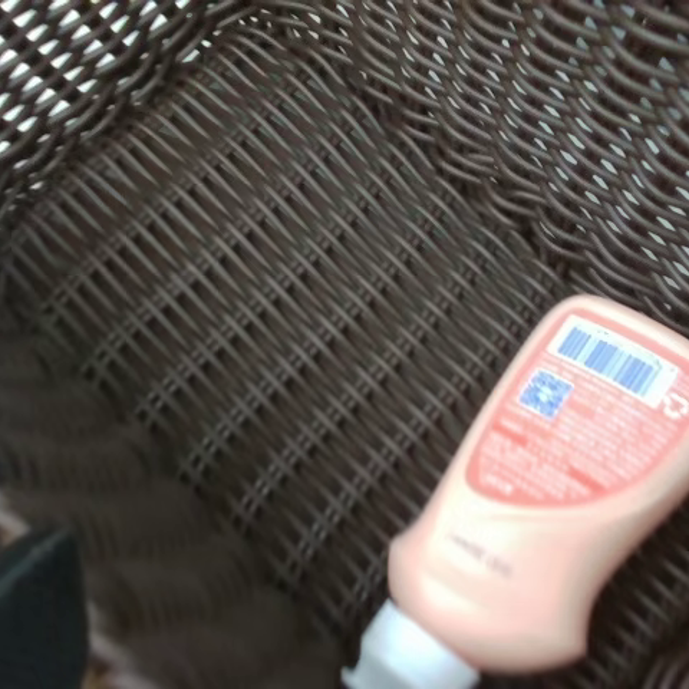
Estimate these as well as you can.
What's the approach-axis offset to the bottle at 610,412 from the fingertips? The bottle at 610,412: 0.097 metres.
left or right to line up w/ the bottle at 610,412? It's right for the bottle at 610,412.
